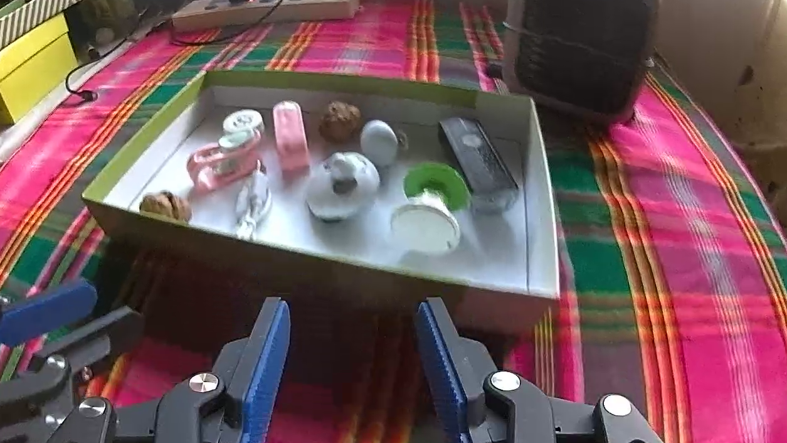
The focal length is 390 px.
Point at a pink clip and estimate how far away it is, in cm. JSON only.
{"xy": [218, 165], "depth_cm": 22.1}
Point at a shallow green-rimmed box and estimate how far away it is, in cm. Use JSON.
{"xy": [510, 267], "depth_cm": 17.8}
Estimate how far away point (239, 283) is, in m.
0.183
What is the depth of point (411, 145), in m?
0.244
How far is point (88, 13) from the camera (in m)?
0.481
